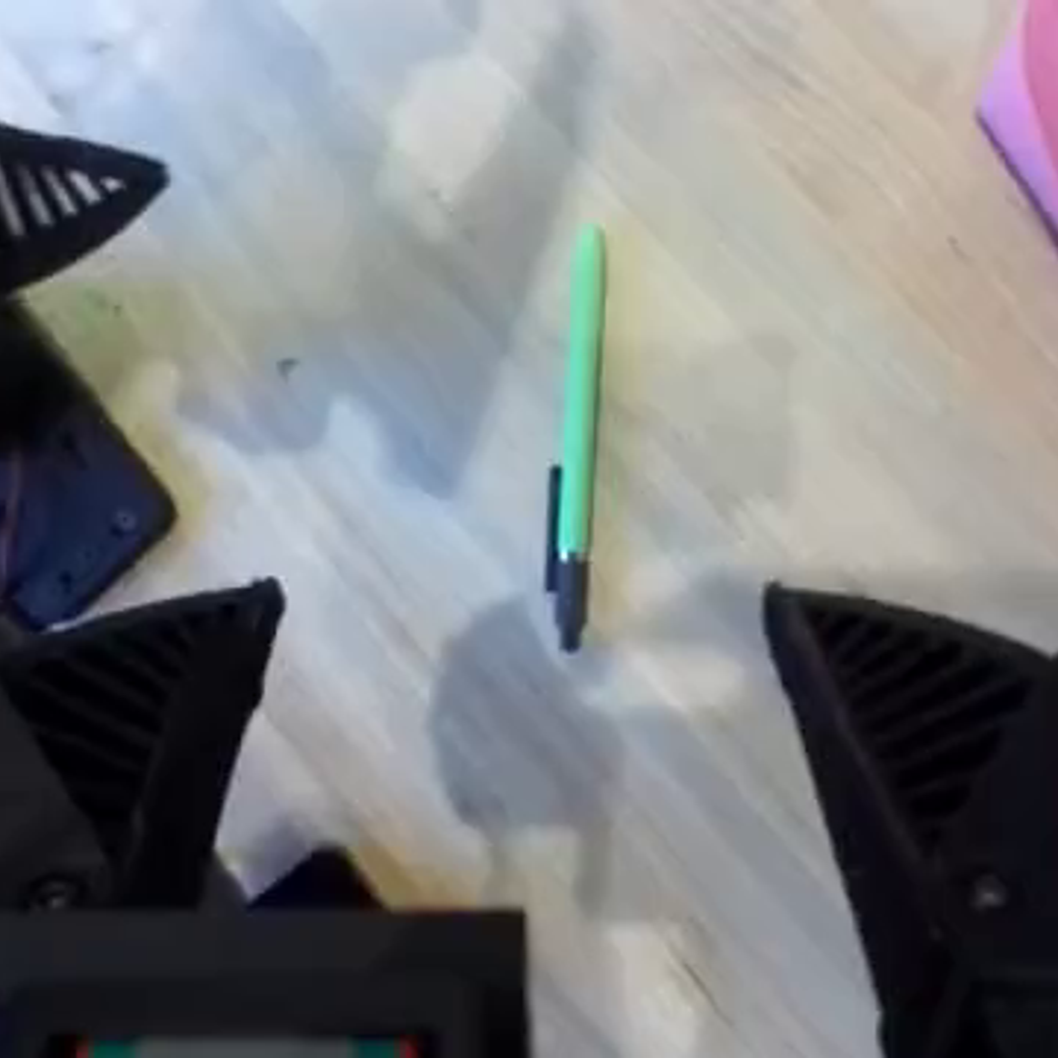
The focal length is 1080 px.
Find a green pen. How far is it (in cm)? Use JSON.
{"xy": [574, 474], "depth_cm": 36.6}
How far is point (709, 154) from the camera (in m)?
0.367
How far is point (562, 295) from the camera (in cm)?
37.7
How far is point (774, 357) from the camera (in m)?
0.360
